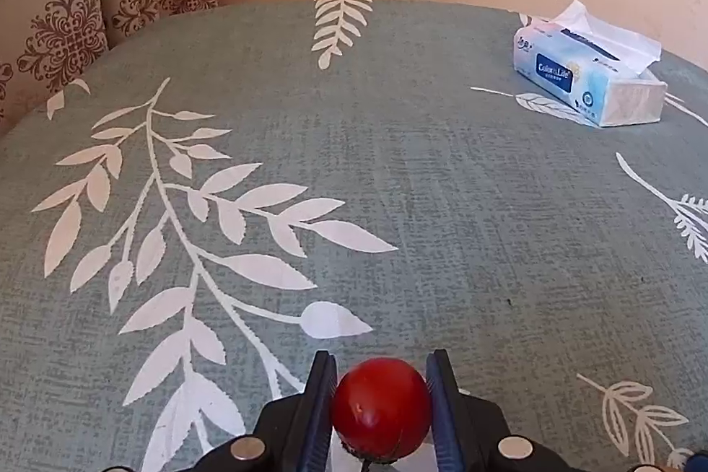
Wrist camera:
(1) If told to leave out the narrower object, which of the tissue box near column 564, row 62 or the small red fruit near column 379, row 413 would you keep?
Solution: the tissue box
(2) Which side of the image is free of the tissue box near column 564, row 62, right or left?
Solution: left
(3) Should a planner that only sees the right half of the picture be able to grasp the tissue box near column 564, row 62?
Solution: yes
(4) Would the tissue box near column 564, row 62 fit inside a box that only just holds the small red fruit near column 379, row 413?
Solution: no
